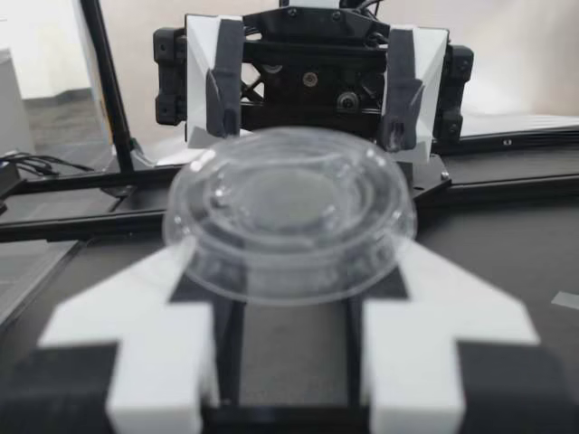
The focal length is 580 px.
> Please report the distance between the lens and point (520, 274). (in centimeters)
47 cm.
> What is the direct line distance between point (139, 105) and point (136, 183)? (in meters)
0.13 m.
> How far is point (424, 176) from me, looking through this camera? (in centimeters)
61 cm.
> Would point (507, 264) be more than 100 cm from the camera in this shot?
Nope.
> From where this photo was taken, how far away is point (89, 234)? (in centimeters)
69 cm.
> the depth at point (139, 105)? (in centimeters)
87 cm.
